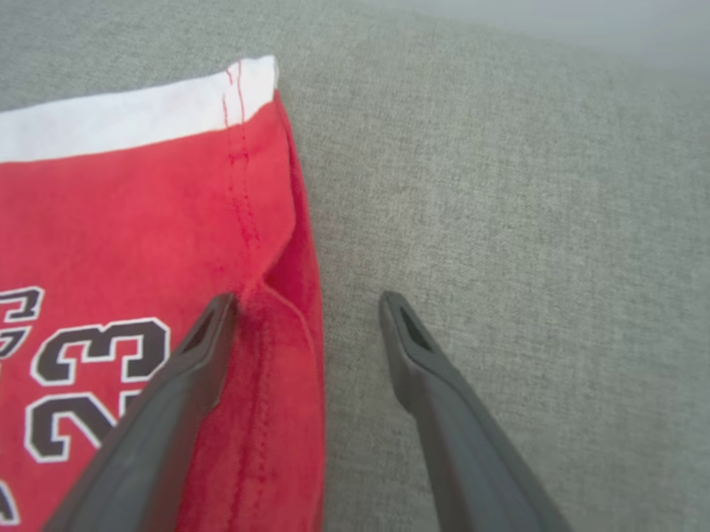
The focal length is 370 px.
From the lens, the surface at (122, 166) is about 11.8 centimeters away.
The Euclidean distance from the surface at (695, 290) to the surface at (533, 262) measures 4.6 centimeters.
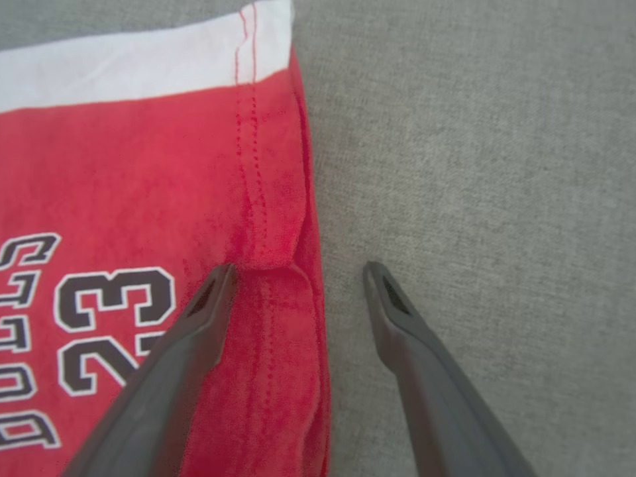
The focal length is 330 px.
From the lens, the surface at (426, 385) is about 6.4 centimeters away.
The Euclidean distance from the surface at (486, 292) to the surface at (586, 233) measures 3.5 centimeters.
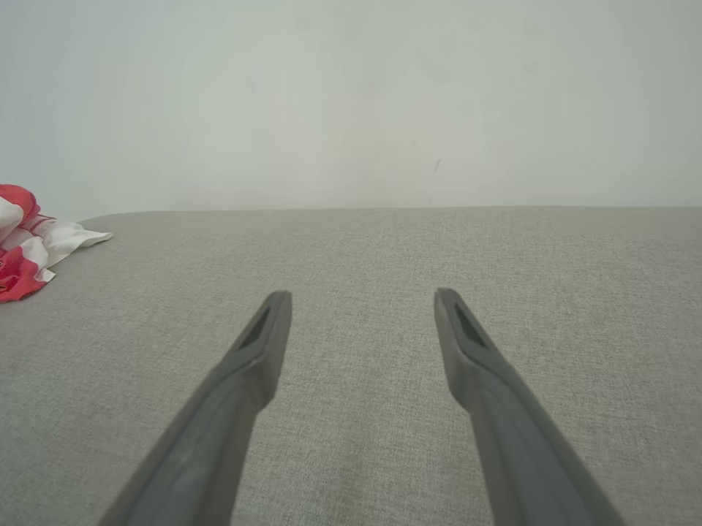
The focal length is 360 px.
From the lens, the surface at (450, 140) is about 51.6 centimeters away.
The Euclidean distance from the surface at (450, 140) to the surface at (478, 407) measures 50.0 centimeters.
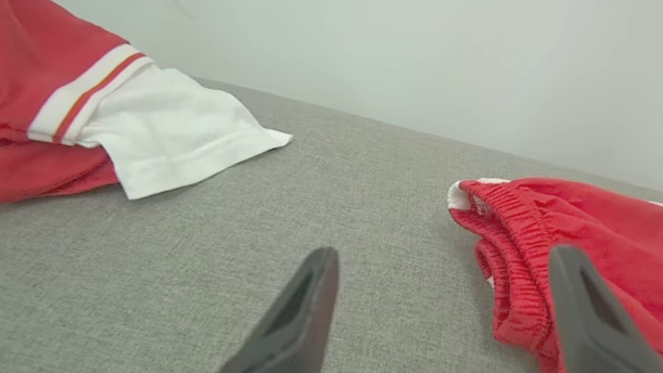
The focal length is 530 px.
From the lens, the surface at (402, 143) is about 41.7 centimeters away.
The Euclidean distance from the surface at (462, 14) to the surface at (230, 203) measures 36.8 centimeters.
